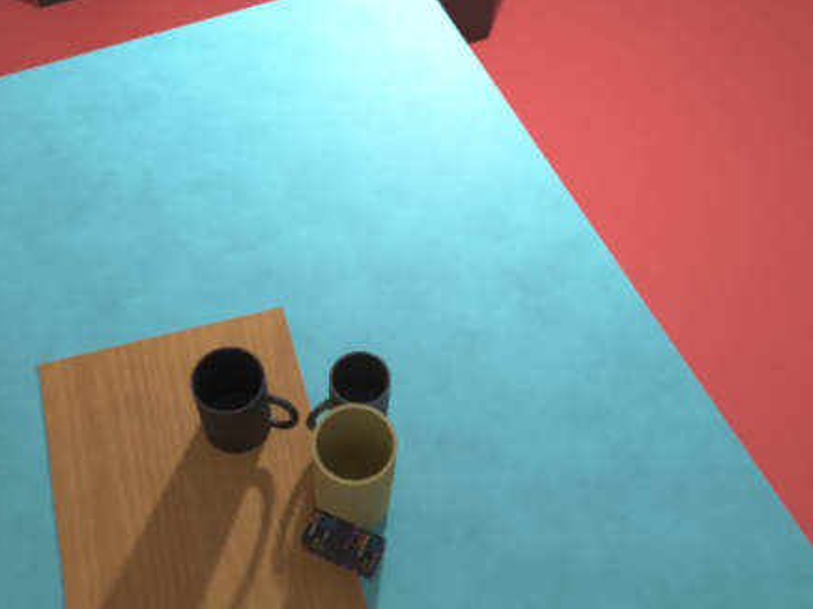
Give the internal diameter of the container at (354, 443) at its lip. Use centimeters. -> About 7.5 cm.
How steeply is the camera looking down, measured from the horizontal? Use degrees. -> About 59°.
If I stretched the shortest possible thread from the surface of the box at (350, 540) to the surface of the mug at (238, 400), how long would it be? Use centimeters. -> About 9.2 cm.
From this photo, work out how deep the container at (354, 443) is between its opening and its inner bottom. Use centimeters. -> About 14.0 cm.
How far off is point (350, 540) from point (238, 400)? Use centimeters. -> About 21.9 cm.
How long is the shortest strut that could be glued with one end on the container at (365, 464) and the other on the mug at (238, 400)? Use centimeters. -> About 4.5 cm.
